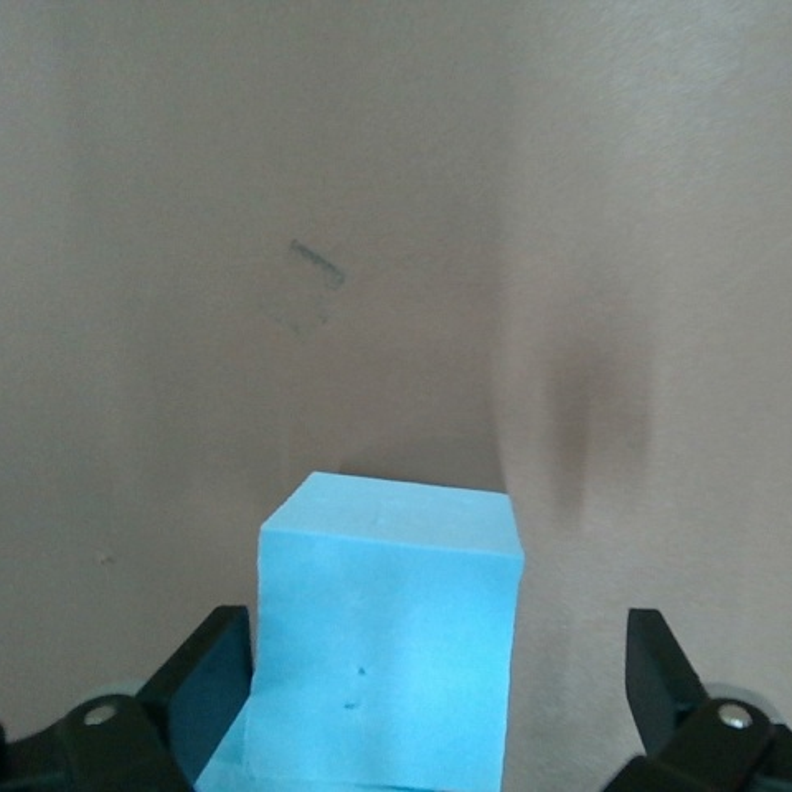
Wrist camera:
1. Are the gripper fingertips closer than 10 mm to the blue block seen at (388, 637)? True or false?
false
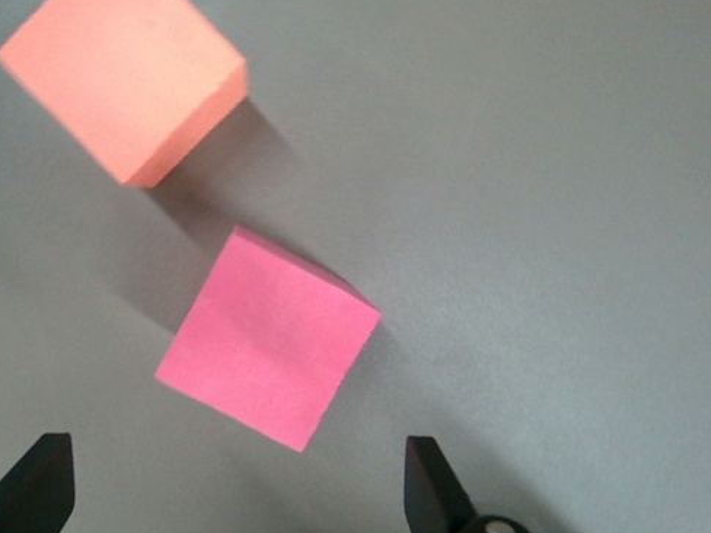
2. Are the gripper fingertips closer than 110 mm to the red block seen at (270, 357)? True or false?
true
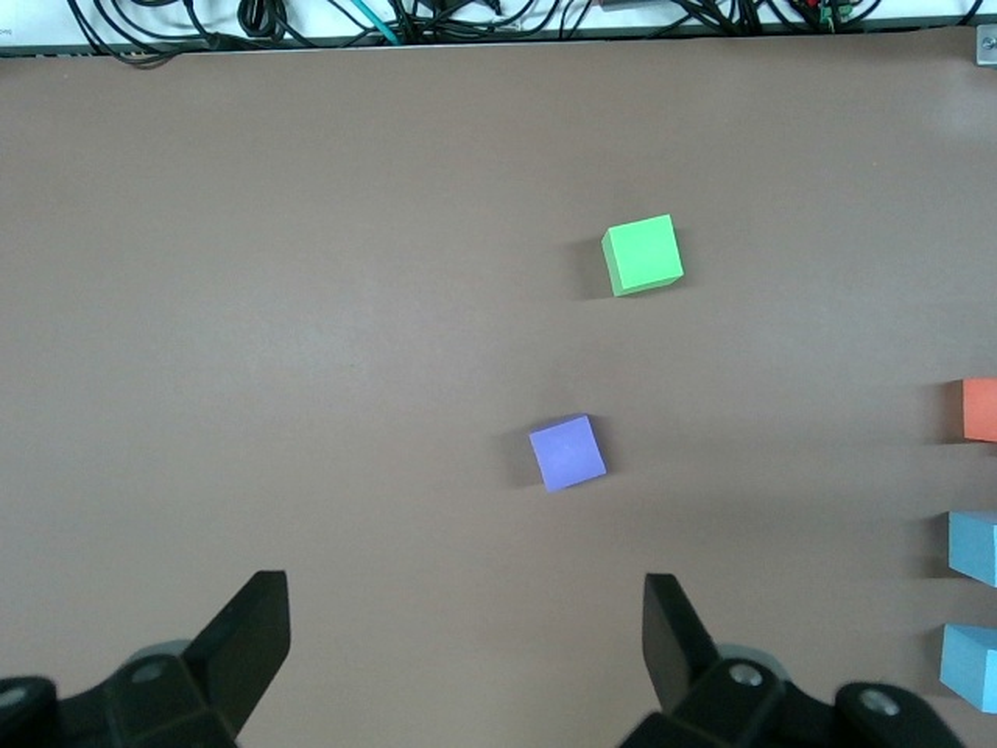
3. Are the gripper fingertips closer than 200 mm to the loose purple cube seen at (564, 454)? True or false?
false
